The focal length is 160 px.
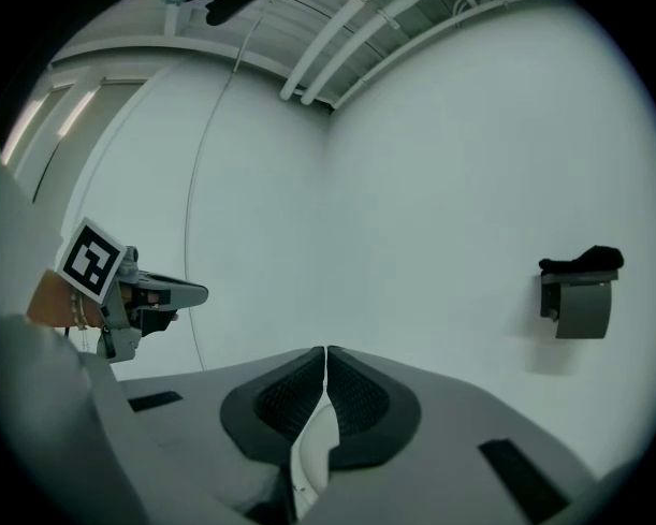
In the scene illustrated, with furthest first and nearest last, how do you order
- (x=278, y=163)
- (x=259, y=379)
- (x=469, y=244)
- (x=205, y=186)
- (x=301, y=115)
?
(x=301, y=115)
(x=278, y=163)
(x=205, y=186)
(x=469, y=244)
(x=259, y=379)

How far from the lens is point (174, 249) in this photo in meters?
0.61

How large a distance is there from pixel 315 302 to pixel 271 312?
0.30m

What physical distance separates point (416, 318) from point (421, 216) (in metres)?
0.37

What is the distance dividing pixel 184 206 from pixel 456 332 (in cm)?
125.5

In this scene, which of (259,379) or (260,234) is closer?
(259,379)

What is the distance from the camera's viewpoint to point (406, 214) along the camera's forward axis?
0.61 meters

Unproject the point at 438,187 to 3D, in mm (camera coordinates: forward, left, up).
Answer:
(503, -406, 277)

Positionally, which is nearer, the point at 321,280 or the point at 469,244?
the point at 469,244

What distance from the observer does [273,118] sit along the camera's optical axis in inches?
39.52

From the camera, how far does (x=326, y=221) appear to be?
1092 mm

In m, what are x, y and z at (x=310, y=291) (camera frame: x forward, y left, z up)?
(1.060, 0.113, -0.192)

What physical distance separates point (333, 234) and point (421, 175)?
1.935ft

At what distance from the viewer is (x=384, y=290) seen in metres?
0.64

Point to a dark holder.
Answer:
(574, 288)

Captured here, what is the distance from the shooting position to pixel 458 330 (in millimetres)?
386

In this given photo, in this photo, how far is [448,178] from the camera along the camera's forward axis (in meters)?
0.47

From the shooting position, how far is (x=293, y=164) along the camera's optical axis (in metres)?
1.08
